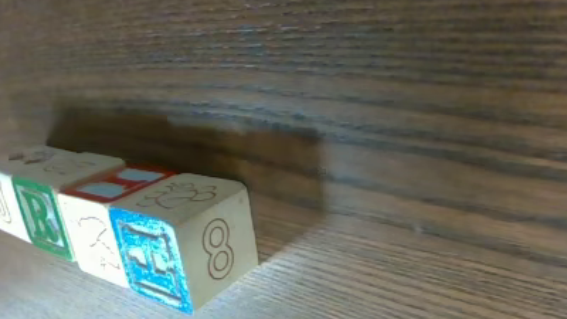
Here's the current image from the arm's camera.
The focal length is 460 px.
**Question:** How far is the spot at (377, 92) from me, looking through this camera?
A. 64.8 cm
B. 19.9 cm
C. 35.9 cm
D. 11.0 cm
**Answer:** D

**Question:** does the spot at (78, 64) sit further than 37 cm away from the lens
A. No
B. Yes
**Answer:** A

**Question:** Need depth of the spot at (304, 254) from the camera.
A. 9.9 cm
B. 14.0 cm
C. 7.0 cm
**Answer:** B

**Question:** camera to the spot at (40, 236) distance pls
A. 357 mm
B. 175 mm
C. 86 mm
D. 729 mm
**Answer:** B

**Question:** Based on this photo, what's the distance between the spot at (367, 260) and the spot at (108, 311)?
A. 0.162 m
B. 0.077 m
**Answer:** A

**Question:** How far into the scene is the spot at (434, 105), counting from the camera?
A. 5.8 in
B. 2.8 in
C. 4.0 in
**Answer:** C

